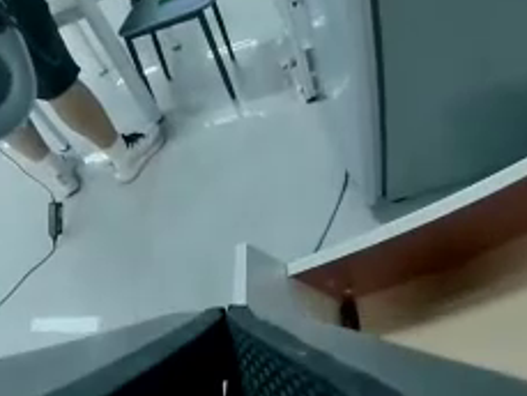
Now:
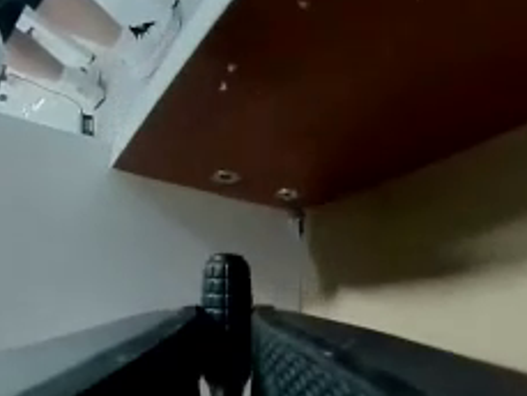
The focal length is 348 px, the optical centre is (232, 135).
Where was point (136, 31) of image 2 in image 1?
[127, 138]
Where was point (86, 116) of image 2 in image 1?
[56, 203]
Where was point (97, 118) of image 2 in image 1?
[68, 207]
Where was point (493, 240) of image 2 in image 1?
[440, 299]
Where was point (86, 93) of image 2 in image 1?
[63, 181]
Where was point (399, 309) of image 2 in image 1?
[405, 330]
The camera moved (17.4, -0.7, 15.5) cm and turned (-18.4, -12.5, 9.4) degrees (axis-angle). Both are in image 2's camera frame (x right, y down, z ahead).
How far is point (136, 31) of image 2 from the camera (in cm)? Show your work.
Match in image 1: (127, 138)
Lens distortion: small
Without the rotation = (127, 138) rotated by (18.4, 12.5, -9.4) degrees = (196, 36)
Disparity in x = 196 - 136 = 60 px
Pixels from centre = 196 - 232 = -36 px
Depth = (focal length · move right - pixels from centre · move ahead) / disparity = (348 · 17.4 - (-36) · 15.5) / 60 = (6055.2 - (-558)) / 60 = 6613.2 / 60 = 110.2 cm
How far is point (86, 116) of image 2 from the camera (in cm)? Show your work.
Match in image 1: (56, 203)
Lens distortion: too large to triangulate
Estimated depth ≈ 120.3 cm
